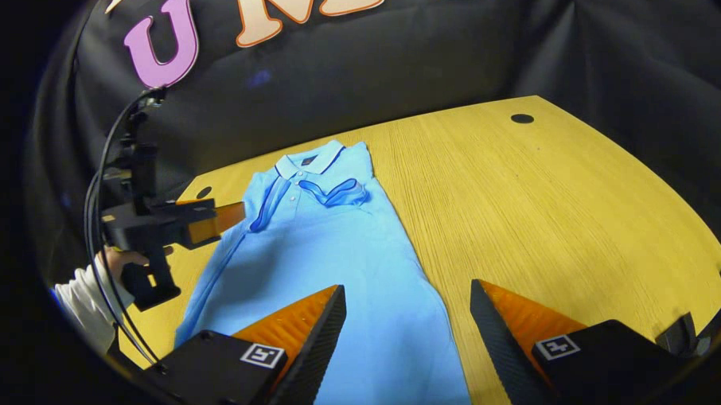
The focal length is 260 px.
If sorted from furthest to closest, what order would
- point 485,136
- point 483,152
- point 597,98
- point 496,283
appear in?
point 597,98
point 485,136
point 483,152
point 496,283

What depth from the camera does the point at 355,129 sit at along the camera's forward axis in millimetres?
635

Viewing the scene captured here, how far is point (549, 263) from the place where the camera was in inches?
8.61

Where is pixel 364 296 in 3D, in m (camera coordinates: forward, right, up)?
(0.273, 0.000, -0.121)

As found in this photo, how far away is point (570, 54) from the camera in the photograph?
0.43 m

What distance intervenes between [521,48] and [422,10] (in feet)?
0.99

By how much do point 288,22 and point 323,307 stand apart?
612 mm

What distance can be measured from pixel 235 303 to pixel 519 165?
0.50 meters

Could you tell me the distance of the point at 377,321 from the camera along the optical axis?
0.804 ft

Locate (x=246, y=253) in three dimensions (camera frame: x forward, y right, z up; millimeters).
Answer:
(382, -189, -96)

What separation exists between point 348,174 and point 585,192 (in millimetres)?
406

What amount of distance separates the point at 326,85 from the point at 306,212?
0.35 meters

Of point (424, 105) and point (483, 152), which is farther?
point (424, 105)

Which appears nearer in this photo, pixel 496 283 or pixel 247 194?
pixel 496 283

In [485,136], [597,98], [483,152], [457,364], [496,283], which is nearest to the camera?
[457,364]

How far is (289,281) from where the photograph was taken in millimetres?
318

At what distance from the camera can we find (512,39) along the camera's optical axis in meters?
0.44

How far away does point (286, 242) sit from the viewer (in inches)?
14.81

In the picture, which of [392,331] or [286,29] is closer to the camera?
[392,331]

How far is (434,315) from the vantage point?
9.02 inches

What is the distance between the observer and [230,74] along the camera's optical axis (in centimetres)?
49.5

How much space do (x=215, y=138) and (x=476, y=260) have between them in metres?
0.71

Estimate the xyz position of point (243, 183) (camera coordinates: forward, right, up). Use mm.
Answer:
(573, -287, 45)
